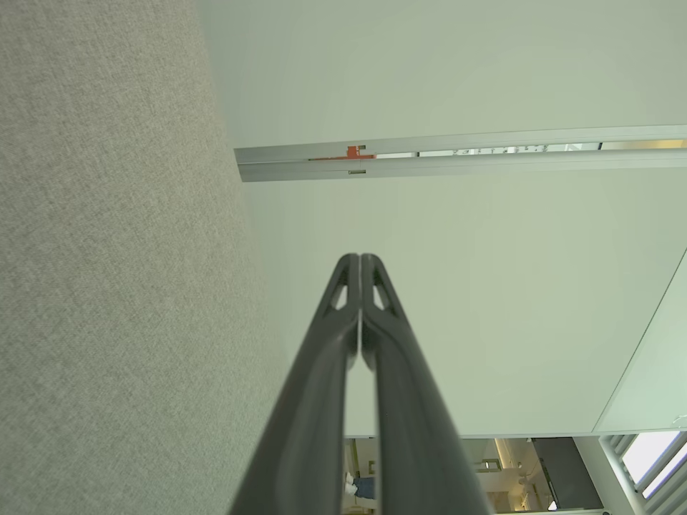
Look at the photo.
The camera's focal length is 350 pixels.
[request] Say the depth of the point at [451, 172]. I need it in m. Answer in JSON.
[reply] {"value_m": 0.696}
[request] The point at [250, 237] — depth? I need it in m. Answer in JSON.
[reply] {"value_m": 0.411}
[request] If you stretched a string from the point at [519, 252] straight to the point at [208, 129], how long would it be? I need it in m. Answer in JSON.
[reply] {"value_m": 0.719}
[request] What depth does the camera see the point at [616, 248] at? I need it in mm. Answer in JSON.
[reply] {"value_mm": 773}
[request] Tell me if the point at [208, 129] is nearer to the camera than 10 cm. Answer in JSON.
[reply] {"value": false}
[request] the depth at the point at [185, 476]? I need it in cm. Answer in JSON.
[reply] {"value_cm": 25.9}
